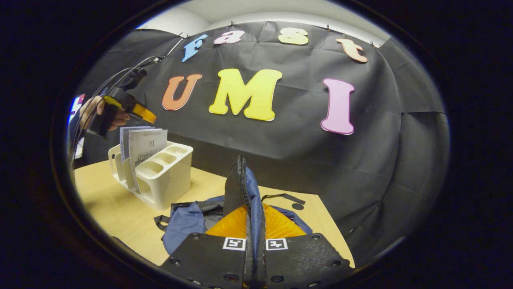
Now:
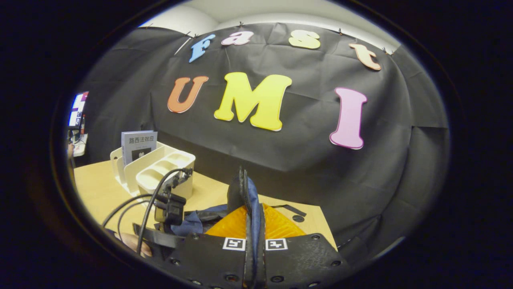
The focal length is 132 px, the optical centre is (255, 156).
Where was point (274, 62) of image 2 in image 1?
[265, 58]
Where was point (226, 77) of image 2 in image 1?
[219, 73]
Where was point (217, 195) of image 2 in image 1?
[216, 187]
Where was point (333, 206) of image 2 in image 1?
[331, 193]
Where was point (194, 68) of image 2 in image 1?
[188, 67]
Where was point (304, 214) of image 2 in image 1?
[303, 202]
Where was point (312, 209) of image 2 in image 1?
[310, 198]
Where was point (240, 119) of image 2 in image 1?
[234, 112]
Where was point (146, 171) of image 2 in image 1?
[146, 163]
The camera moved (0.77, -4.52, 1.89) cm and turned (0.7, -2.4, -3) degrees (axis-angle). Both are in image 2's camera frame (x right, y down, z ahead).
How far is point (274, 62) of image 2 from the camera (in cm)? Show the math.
Same point in image 1: (265, 58)
Lens distortion: too large to triangulate
Depth by eye ≈ 54.3 cm
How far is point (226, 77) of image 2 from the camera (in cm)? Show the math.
Same point in image 1: (219, 73)
Lens distortion: too large to triangulate
Depth by eye ≈ 62.3 cm
